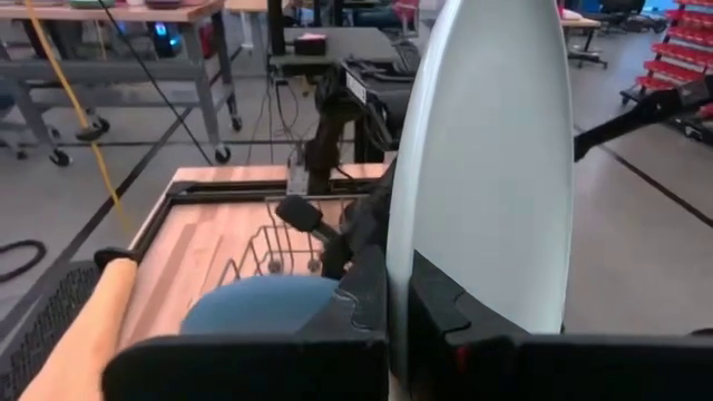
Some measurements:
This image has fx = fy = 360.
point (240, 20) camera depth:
4.36 m
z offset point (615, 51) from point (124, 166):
2.56 m
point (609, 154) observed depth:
2.97 m
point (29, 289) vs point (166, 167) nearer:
point (29, 289)
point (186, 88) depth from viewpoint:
2.75 m
